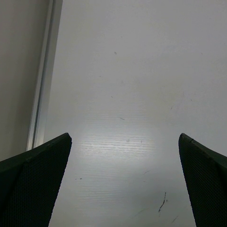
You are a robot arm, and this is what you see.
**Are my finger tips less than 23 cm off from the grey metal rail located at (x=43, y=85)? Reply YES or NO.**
NO

